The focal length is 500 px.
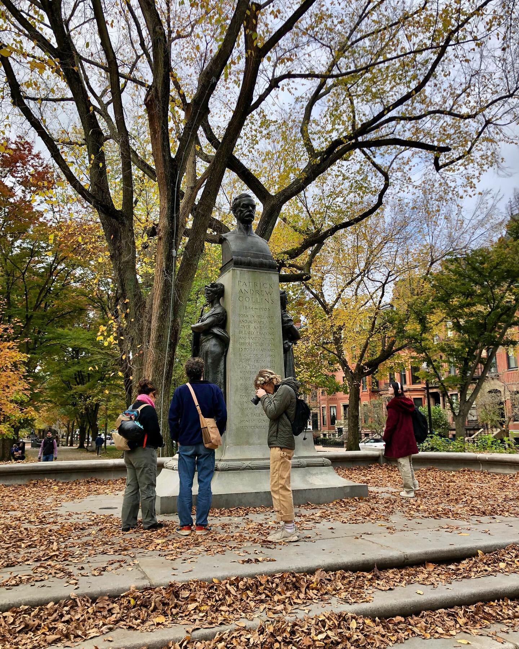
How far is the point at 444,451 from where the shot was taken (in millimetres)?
14852

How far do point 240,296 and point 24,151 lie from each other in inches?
698

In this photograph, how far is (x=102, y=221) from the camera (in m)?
11.6

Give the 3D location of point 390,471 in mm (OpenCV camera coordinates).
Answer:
(3418, 3822, 13000)

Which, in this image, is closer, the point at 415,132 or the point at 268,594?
the point at 268,594

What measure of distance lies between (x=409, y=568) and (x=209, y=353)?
4.19 m

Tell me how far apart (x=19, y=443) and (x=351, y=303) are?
68.0 ft

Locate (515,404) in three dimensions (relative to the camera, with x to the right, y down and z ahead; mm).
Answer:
(18235, 5651, 35438)

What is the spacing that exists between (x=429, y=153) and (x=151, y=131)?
8.98 m

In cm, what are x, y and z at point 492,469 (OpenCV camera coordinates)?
(561, 349, 1198)

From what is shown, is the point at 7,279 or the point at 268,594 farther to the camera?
the point at 7,279

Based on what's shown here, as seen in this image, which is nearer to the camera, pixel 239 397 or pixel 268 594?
pixel 268 594

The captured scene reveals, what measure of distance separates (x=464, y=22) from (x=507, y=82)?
7.08 feet

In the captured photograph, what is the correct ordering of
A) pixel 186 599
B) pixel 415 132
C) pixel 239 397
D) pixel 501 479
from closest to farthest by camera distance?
pixel 186 599 < pixel 239 397 < pixel 501 479 < pixel 415 132

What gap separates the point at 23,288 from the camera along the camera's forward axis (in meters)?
24.7

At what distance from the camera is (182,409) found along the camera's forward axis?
5.88 meters

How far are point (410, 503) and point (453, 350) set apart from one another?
1156 cm

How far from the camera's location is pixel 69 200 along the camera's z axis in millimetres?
11602

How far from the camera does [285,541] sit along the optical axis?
5.11 metres

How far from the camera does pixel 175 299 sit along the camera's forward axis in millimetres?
11109

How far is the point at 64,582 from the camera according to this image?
154 inches

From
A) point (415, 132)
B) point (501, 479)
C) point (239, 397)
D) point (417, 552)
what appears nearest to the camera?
point (417, 552)

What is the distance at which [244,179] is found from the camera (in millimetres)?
14484
